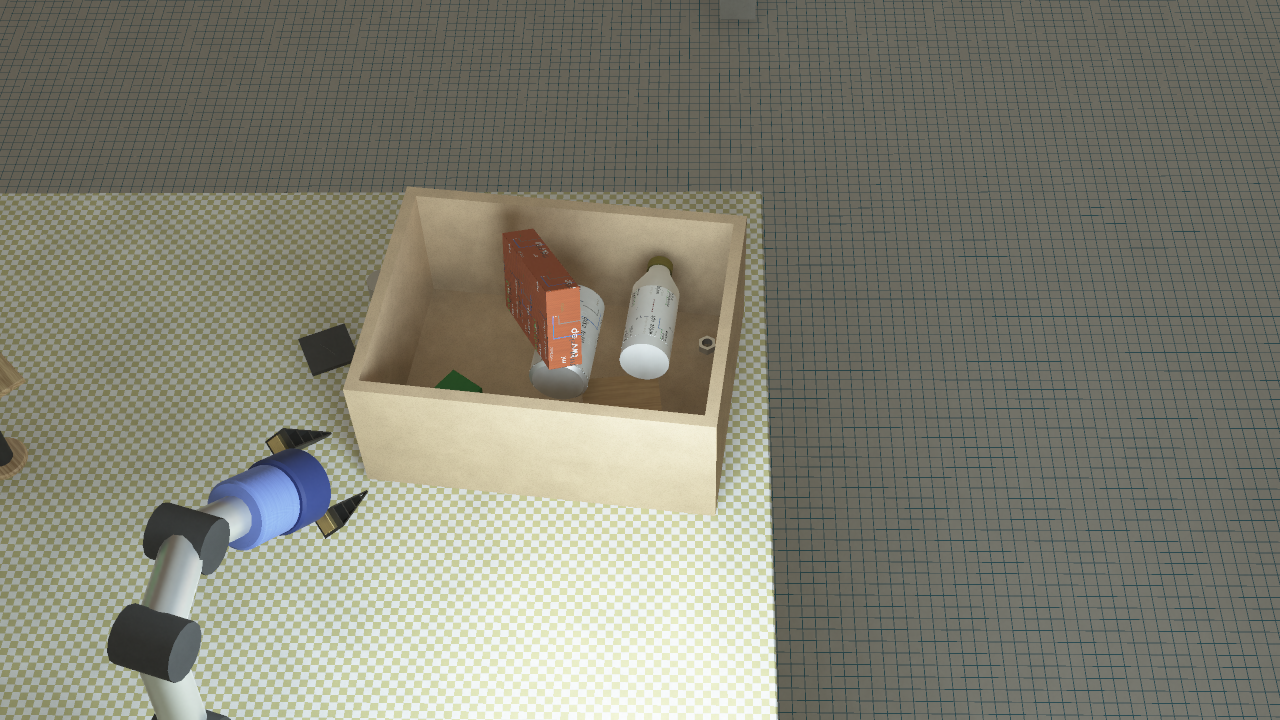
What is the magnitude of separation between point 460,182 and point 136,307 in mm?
1044

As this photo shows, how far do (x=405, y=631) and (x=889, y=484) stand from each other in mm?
1052

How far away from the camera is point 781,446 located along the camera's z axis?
8.756 feet

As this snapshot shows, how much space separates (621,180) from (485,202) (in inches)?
43.93

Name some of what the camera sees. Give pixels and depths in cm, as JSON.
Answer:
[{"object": "bottle", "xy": [651, 322], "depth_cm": 185.9}, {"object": "box", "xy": [542, 298], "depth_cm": 177.0}]

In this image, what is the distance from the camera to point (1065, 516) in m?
2.574

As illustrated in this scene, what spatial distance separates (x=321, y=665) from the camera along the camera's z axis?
69.64 inches

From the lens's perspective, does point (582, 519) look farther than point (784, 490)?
No

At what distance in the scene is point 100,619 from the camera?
181.0cm

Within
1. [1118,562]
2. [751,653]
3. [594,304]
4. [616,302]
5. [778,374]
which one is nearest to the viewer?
[751,653]

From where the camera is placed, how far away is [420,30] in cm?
330.7

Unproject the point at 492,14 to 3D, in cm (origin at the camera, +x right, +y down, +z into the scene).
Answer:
(-29.4, -68.8, 333.1)

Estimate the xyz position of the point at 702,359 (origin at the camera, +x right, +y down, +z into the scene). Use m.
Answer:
(0.075, -0.001, 2.003)

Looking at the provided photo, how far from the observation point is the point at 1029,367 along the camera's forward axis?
2752 millimetres

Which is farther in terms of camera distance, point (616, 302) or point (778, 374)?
point (778, 374)

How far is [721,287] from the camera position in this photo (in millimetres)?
2001

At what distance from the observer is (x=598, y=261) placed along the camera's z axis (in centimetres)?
199.6

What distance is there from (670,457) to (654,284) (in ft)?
0.727
